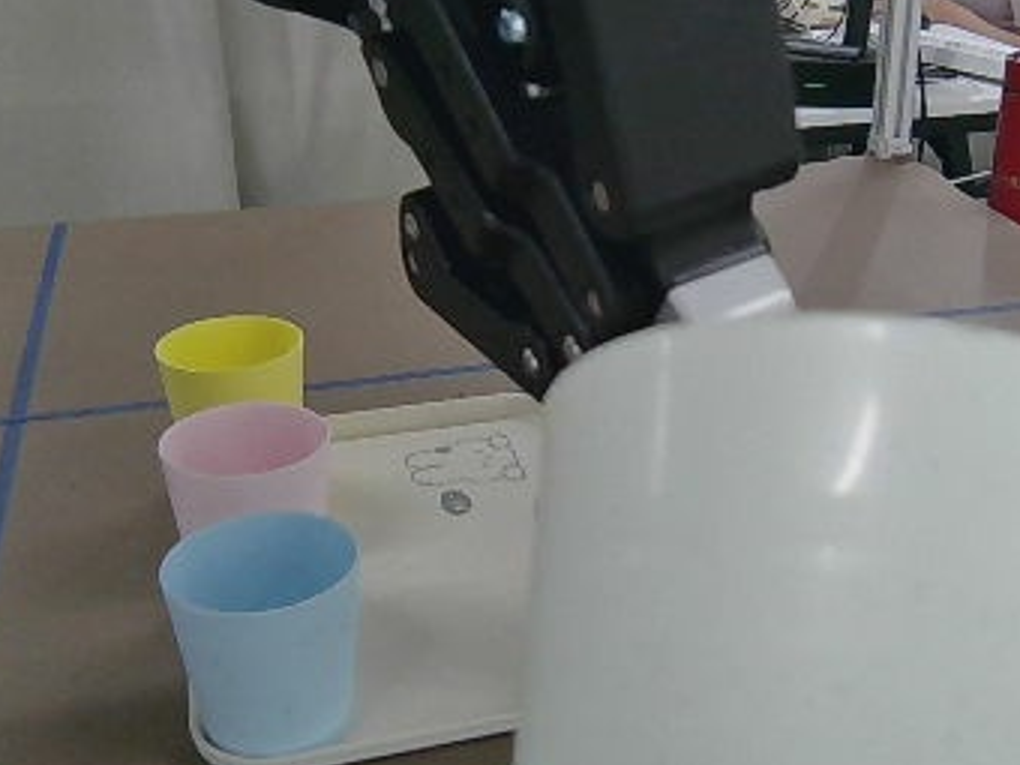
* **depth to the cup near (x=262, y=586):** 0.579 meters
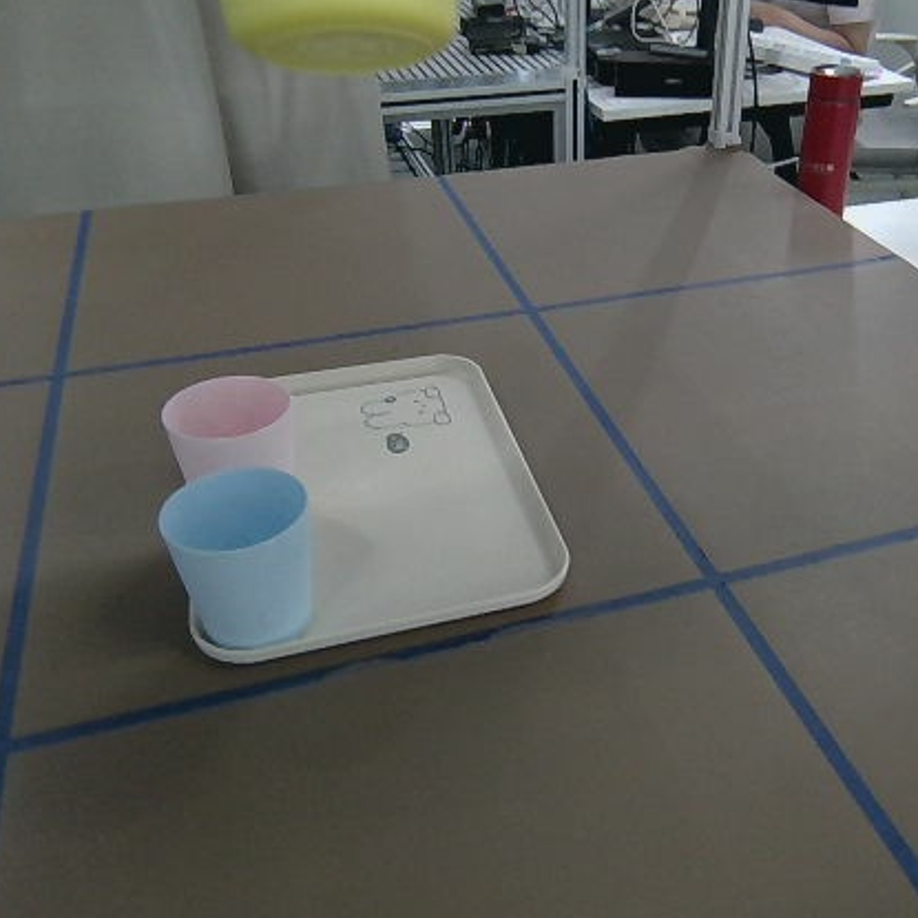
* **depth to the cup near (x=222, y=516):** 0.570 meters
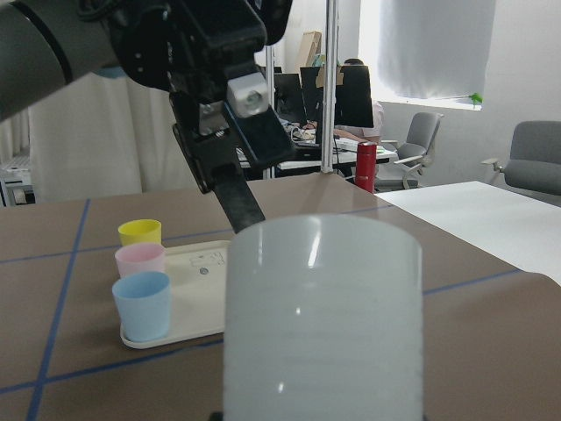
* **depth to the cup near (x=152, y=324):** 0.557 meters
